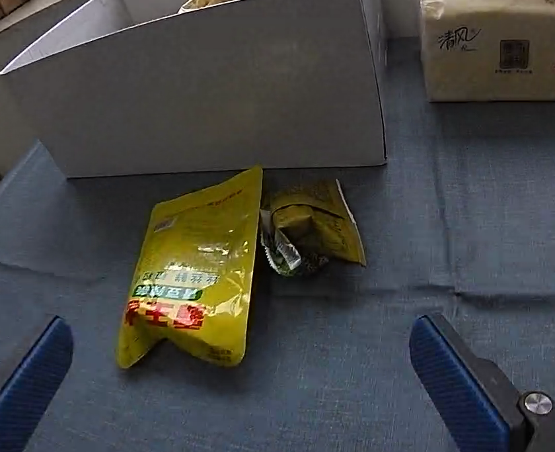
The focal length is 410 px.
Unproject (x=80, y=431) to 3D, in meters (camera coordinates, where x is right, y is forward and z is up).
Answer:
(-0.101, 0.179, -0.112)

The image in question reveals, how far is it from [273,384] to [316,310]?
4.3 centimetres

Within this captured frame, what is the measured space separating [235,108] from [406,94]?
14.3cm

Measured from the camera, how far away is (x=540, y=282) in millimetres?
173

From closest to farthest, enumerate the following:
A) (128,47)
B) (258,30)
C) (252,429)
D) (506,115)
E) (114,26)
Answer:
1. (252,429)
2. (258,30)
3. (128,47)
4. (506,115)
5. (114,26)

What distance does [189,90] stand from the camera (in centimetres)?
24.0

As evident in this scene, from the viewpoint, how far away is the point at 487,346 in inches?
6.41

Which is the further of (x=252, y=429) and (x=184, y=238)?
(x=184, y=238)

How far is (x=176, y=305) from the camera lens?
194mm

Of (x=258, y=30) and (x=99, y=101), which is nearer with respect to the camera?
(x=258, y=30)

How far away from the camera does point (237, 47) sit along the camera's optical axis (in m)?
0.21

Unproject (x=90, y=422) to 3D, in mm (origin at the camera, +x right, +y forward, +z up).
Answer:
(-96, 181, -106)

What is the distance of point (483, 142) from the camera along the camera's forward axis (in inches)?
9.63

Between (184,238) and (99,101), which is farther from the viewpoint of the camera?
(99,101)

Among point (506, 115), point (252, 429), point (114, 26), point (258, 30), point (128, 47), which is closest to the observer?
point (252, 429)

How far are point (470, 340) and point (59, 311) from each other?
243 millimetres

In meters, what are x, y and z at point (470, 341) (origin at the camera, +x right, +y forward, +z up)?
(0.090, 0.167, -0.054)

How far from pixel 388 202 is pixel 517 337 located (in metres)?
0.11

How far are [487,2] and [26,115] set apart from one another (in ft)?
1.21

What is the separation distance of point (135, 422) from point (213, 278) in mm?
85

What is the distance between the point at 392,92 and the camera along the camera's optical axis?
0.30 metres

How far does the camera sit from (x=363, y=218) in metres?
0.23

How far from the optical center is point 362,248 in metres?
0.20
